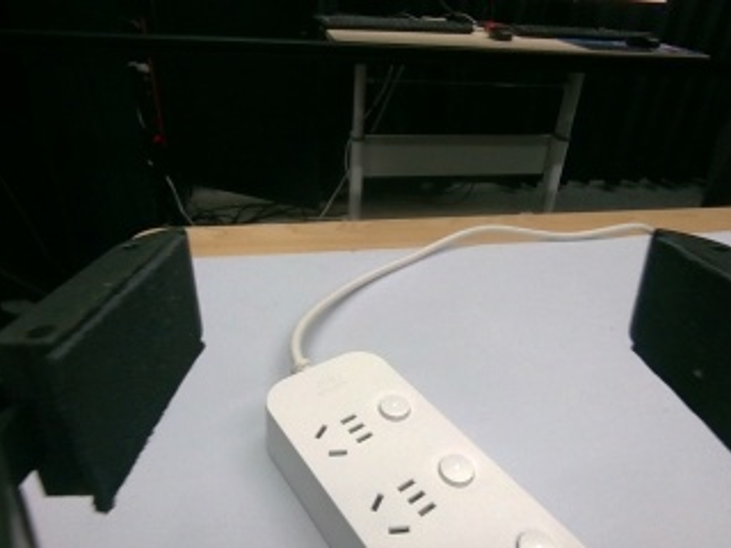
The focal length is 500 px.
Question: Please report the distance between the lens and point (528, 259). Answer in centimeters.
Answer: roughly 44.9cm

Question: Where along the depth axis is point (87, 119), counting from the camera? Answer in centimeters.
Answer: roughly 129.1cm

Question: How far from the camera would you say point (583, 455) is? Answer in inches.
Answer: roughly 10.1in

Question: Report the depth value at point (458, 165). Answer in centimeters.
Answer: roughly 191.3cm

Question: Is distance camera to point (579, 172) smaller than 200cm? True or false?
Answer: false

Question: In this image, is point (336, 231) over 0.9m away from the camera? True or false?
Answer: false

